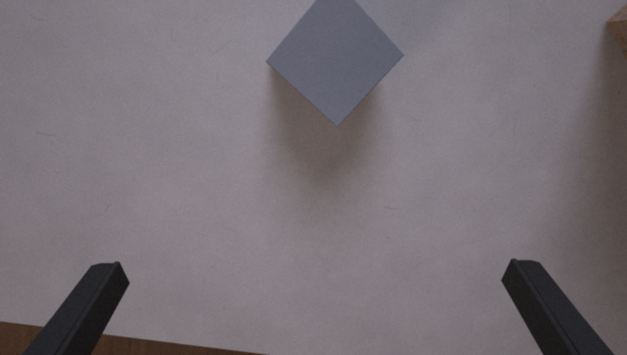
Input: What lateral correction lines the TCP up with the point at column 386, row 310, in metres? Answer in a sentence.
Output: The off-center distance of the point at column 386, row 310 from the gripper centerline is 0.049 m right.
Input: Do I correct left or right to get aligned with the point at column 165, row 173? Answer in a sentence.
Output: Aligning the TCP with the point at column 165, row 173 requires a shift to the left.
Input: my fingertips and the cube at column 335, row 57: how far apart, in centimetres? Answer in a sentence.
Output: The gap from the gripper tips to the cube at column 335, row 57 is around 8.3 cm.
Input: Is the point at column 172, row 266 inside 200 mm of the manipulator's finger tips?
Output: Yes.
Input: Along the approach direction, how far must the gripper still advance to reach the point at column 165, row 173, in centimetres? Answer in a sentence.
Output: In the pointing direction, the distance still to close between the jaws and the point at column 165, row 173 is 9.0 cm.
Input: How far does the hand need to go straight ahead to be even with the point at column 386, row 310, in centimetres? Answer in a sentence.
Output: For the fingertips to be even with the point at column 386, row 310, the arm must advance 7.6 cm.
